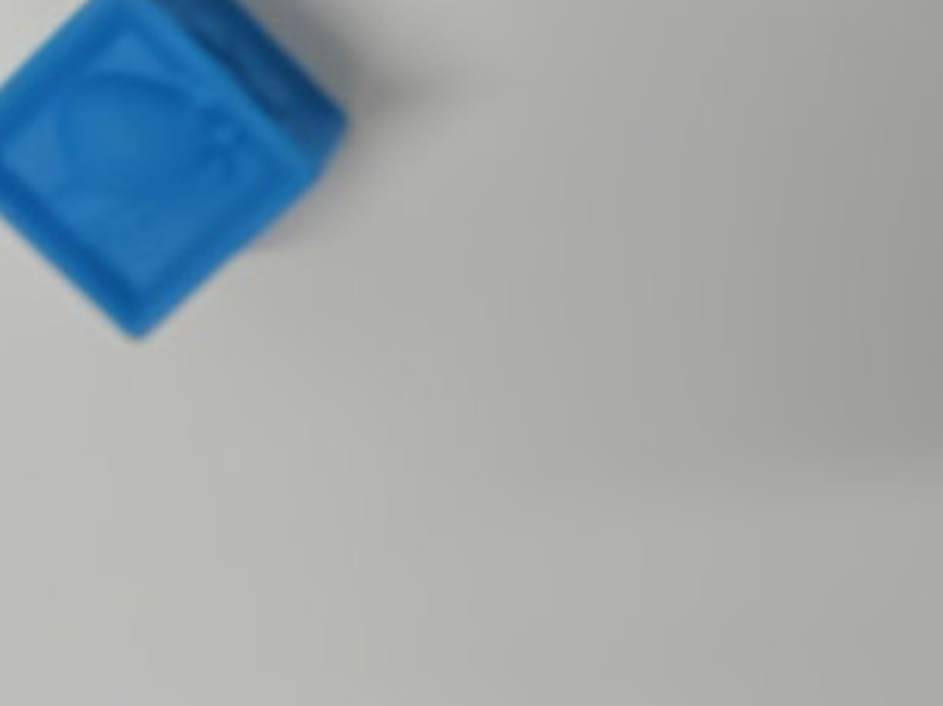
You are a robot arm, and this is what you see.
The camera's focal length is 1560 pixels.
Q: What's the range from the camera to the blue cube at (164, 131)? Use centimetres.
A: Roughly 31 cm.
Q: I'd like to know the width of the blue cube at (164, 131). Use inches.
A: Looks like 3 in.
